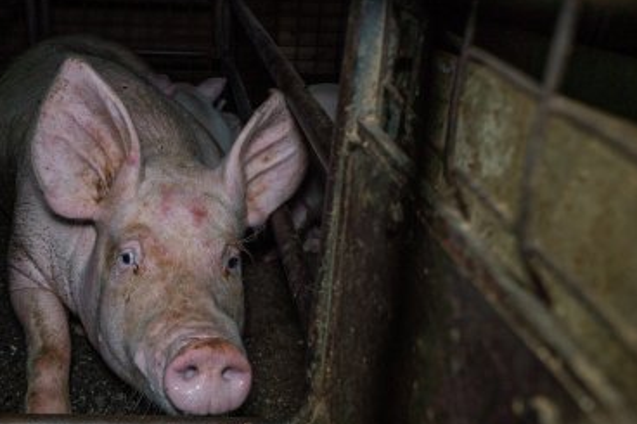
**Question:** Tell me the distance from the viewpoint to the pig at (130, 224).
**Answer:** 1363mm.

